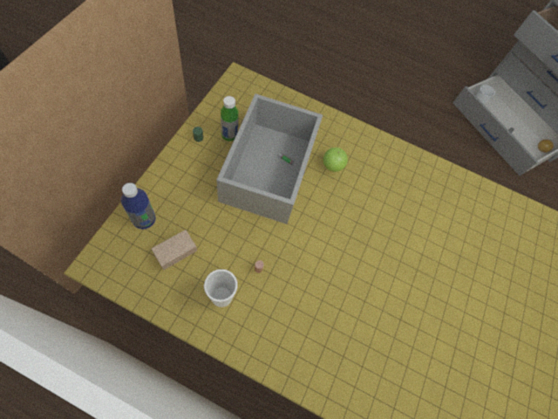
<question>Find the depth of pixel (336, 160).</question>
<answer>About 1.091 metres</answer>
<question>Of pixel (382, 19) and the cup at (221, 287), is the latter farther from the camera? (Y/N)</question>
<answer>N</answer>
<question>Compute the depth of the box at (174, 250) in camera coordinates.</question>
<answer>About 0.951 metres</answer>
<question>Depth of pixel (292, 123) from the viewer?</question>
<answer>About 1.132 metres</answer>
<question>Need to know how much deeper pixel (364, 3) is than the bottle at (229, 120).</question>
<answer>About 1.415 metres</answer>
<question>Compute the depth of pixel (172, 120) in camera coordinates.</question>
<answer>About 1.580 metres</answer>
